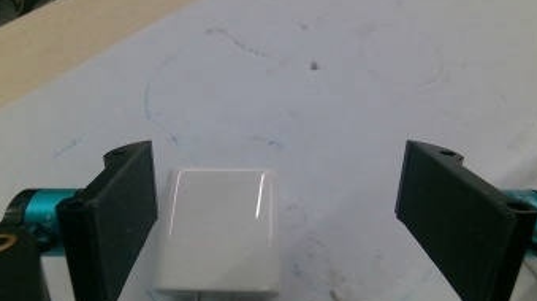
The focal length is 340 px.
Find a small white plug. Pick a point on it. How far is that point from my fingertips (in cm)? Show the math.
Where the fingertips would meet: pixel (278, 178), depth ~ 11.2 cm
Small white plug: pixel (219, 232), depth ~ 13.1 cm
Ahead = object depth - fingertip depth = 13.1 - 11.2 = 1.9 cm
Right of the fingertips ~ -2.1 cm
Down from the fingertips ~ 2.2 cm
Straight-line distance = sqrt(ahead**2 + right**2 + down**2) = sqrt(1.9**2 + (-2.1)**2 + 2.2**2) = 3.6 cm
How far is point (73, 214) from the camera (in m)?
0.069
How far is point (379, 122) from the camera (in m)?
0.184
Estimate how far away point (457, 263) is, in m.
0.081
